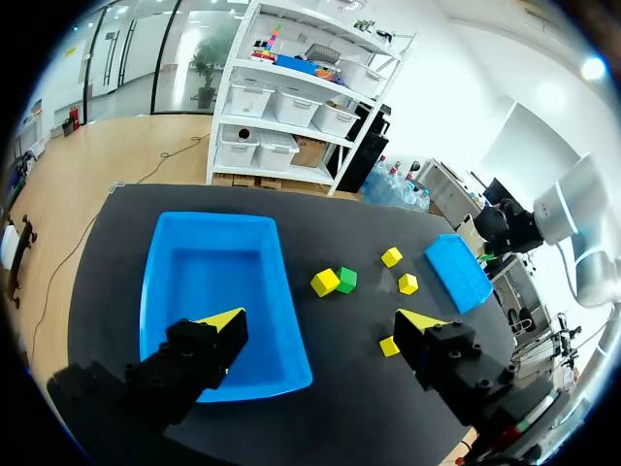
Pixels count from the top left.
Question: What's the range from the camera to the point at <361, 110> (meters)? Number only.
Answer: 1.587

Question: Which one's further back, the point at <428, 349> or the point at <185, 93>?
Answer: point at <185, 93>

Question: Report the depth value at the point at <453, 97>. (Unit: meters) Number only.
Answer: 1.772

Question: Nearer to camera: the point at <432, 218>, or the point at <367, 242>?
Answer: point at <367, 242>

